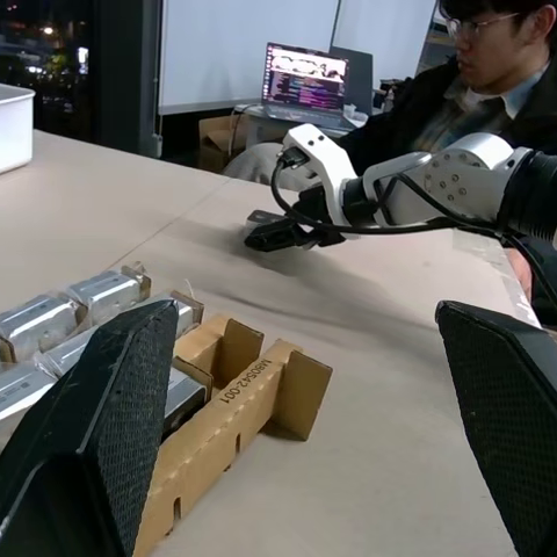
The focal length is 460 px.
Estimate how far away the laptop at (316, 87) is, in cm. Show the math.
Actual span ~ 27.5 cm
Edges: (265, 79), (345, 93)
Span in pixels = sqrt((345 - 265)**2 + (93 - 79)**2) = 81 px
Distance from the camera = focal length * actual span / span in pixels = 460 * 27.5 / 81 = 156.2 cm
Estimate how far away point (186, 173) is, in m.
0.689
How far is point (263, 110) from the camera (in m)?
1.449
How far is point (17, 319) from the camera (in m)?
0.242
